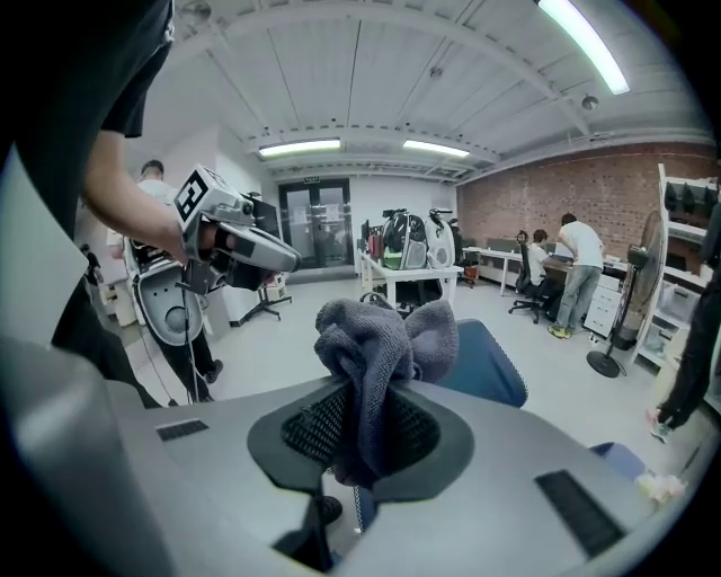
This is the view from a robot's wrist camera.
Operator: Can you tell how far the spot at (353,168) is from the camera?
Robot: 3.71 m.
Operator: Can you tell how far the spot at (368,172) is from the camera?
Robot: 3.76 m.
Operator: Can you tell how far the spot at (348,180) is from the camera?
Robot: 4.19 m.
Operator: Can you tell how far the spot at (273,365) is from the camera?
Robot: 1.42 m.
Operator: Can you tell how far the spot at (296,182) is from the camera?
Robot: 4.04 m.
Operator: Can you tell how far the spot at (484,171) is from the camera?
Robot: 3.08 m.
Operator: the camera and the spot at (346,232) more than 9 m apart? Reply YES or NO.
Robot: NO
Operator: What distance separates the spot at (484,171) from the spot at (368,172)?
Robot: Approximately 2.85 m.
